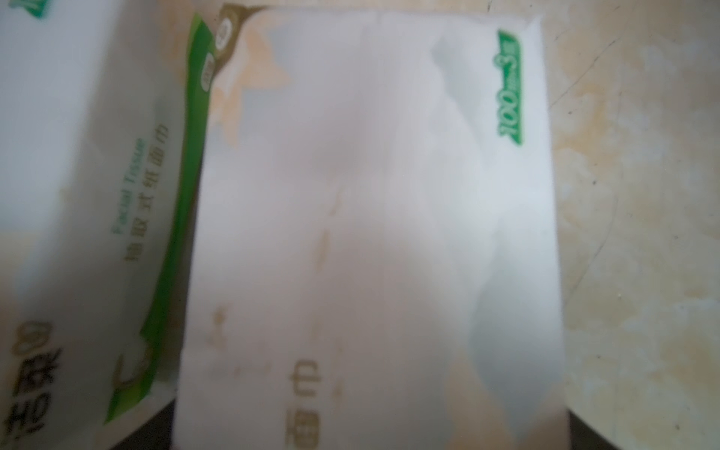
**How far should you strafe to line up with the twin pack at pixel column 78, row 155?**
Estimate: 70 mm to the left.

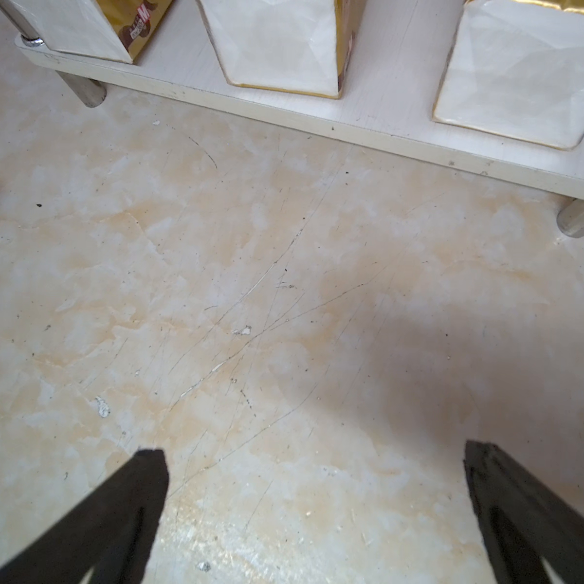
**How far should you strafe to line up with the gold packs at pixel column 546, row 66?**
Estimate: 114 mm to the right.

